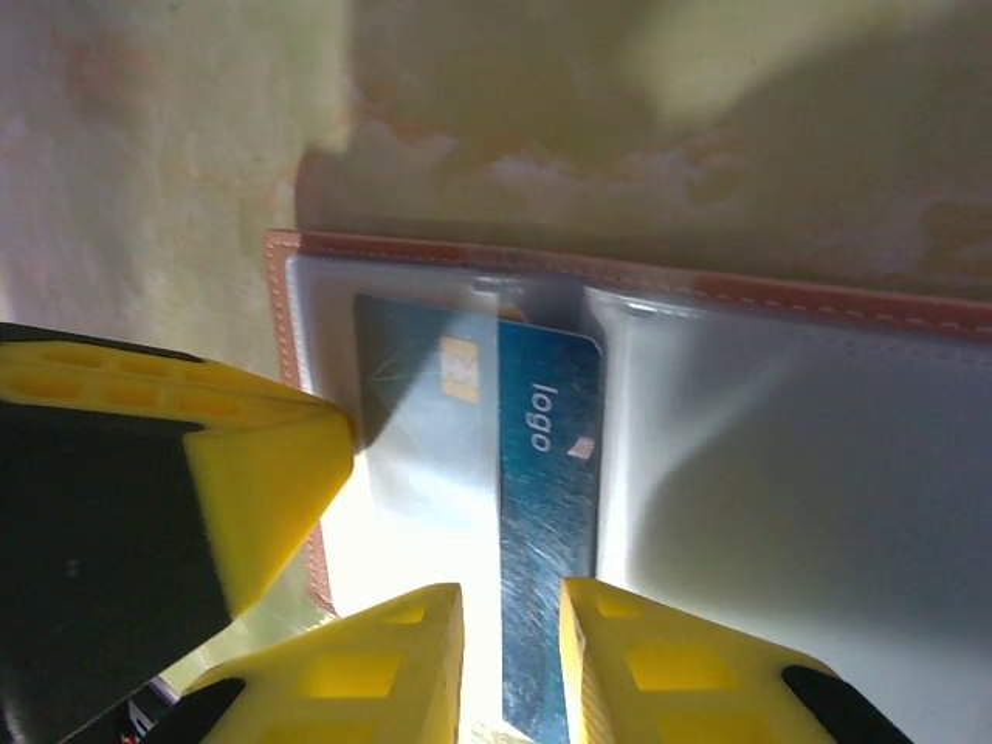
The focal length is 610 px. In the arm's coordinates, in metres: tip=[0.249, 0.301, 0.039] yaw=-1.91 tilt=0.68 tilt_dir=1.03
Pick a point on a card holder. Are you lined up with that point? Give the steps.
Card holder: at (797, 476)
Going straight down, the gripper lands at: (570, 558)
Error right in the picture ≈ 0.033 m
Error up in the picture ≈ 0.023 m
Picture right, in the arm's axes = (cos(yaw), sin(yaw)) = (cos(-1.91), sin(-1.91)) = (-0.333, -0.943)
Picture up, in the arm's axes = (-sin(yaw), cos(yaw)) = (0.943, -0.333)
Move = error right · picture right + error up · picture up = 0.033 · (-0.333, -0.943) + 0.023 · (0.943, -0.333) = (0.011, -0.039) m
Goal = tip + move = (0.249, 0.301) + (0.011, -0.039) = (0.260, 0.262) m
Length of the move = √(0.011² + (-0.039)²) = 0.041 m
Lined up (within 0.02 m)? 0.041 ≥ 0.02, so no
